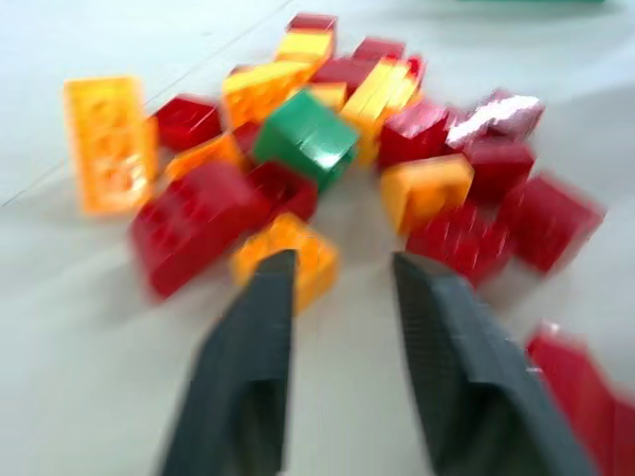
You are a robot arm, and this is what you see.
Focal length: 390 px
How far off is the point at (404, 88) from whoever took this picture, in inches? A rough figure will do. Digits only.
9
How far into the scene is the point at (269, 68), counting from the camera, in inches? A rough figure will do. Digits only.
9
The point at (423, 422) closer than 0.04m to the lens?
No.
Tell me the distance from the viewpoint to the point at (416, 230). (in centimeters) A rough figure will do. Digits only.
17
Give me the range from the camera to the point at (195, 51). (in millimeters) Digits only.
338
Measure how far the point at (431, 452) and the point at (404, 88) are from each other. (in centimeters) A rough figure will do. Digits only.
20
